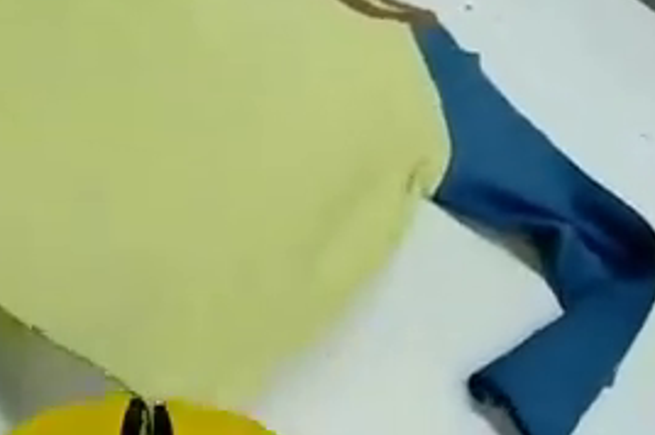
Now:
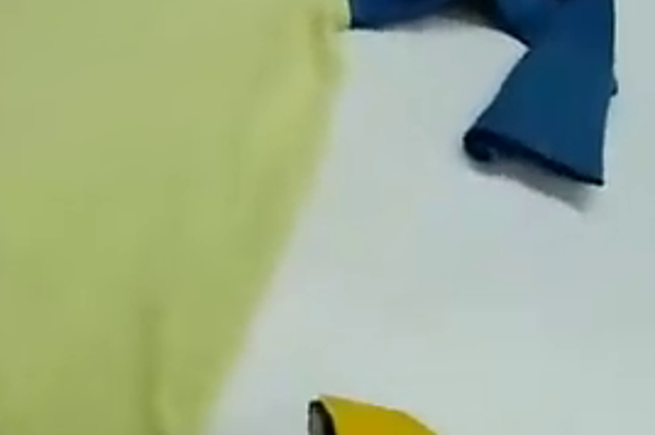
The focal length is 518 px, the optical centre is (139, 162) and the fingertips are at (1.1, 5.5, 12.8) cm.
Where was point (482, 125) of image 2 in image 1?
[490, 372]
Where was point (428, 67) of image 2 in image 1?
[476, 280]
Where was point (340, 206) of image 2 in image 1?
[351, 387]
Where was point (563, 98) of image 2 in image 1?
[564, 376]
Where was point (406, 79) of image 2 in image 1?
[454, 280]
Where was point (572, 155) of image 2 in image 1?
[544, 432]
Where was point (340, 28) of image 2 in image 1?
[423, 195]
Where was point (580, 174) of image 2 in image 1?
out of view
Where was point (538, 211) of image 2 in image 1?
out of view
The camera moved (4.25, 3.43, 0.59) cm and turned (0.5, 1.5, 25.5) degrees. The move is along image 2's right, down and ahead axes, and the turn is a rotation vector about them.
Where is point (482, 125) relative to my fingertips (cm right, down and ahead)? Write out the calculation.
In image 1: (490, 372)
Lens distortion: too large to triangulate
Estimated depth ≈ 17.5 cm
Right of the camera ≈ 13.8 cm
Down from the camera ≈ -1.5 cm
From the fingertips = (right, down, depth) - fingertips = (13.8, -1.5, 17.5) - (1.1, 5.5, 12.8) = (12.7, -7.0, 4.7) cm
Between the fingers? no
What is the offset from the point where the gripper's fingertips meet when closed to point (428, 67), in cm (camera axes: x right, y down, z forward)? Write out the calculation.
In image 1: (476, 280)
Lens distortion: too large to triangulate
Estimated depth ≈ 22.0 cm
Right of the camera ≈ 14.0 cm
Down from the camera ≈ -4.6 cm
From the fingertips = (right, down, depth) - fingertips = (14.0, -4.6, 22.0) - (1.1, 5.5, 12.8) = (12.9, -10.1, 9.2) cm
Between the fingers? no
